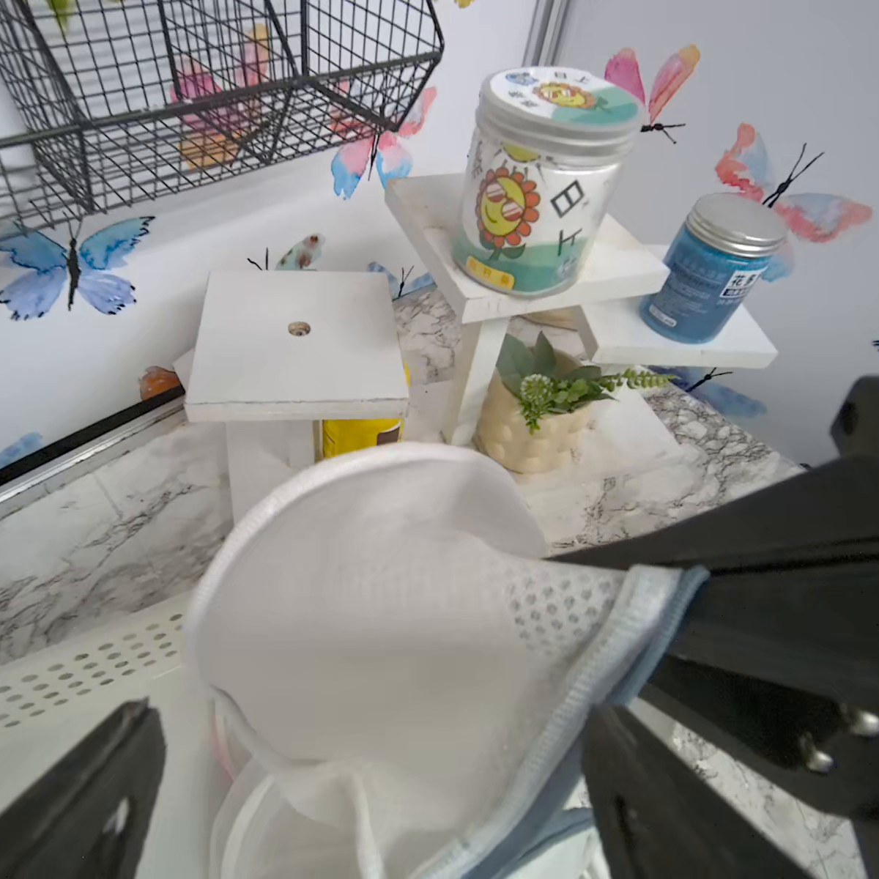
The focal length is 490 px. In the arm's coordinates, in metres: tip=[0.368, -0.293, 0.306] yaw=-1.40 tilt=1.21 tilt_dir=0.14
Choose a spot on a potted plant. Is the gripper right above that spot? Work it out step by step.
Potted plant: at (533, 425)
Where the gripper would land: (337, 863)
Offset right in the picture: about 0.158 m
Offset up in the picture: about 0.276 m
Picture right, in the arm's axes = (cos(yaw), sin(yaw)) = (cos(-1.40), sin(-1.40)) = (0.170, -0.985)
Picture up, in the arm's axes = (-sin(yaw), cos(yaw)) = (0.985, 0.170)
Move = offset right * picture right + offset up * picture up = 0.158 * (0.170, -0.985) + 0.276 * (0.985, 0.170) = (0.299, -0.109) m
Goal = tip + move = (0.368, -0.293) + (0.299, -0.109) = (0.667, -0.402) m
Distance to move = sqrt(0.299^2 + (-0.109)^2) = 0.318 m
Lined up (within 0.02 m)? 0.318 >= 0.02, so no
